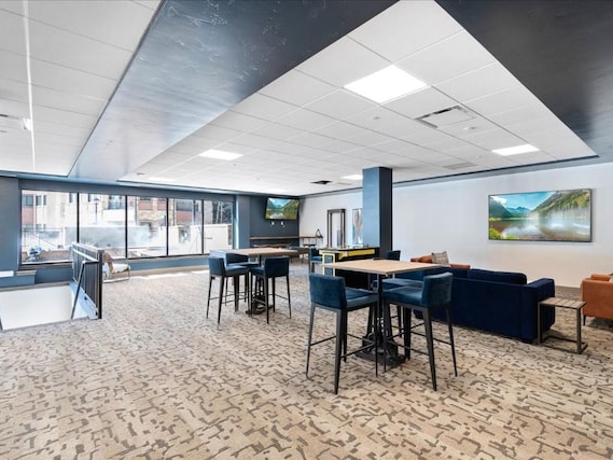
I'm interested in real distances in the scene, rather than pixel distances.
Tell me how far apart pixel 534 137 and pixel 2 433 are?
21.6 ft

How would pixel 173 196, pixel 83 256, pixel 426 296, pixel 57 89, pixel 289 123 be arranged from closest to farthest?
pixel 426 296 < pixel 57 89 < pixel 289 123 < pixel 83 256 < pixel 173 196

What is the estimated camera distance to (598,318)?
464cm

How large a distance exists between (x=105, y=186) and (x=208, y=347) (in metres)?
8.38

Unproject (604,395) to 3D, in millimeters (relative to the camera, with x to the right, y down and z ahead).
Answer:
(2450, 1362, 2564)

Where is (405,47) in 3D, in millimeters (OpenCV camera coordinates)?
(766, -1402, 2478)

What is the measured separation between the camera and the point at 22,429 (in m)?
2.38

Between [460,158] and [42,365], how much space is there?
22.6ft

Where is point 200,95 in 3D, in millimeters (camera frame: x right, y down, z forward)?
(-998, -1279, 3145)

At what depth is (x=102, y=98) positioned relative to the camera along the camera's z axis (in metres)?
3.46

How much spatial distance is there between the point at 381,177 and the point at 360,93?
388 centimetres

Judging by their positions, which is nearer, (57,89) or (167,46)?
(167,46)

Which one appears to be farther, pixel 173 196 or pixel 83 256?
pixel 173 196

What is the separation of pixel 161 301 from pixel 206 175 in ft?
10.8

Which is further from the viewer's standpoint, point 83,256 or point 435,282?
point 83,256

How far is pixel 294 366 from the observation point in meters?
3.26

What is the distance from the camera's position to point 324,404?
2548mm

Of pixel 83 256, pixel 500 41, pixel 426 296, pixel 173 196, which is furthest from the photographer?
pixel 173 196

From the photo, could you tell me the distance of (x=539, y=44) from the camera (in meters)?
2.18

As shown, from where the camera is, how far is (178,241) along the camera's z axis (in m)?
11.8

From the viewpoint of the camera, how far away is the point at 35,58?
106 inches

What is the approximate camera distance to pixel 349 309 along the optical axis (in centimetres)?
285

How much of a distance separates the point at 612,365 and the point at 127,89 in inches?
213
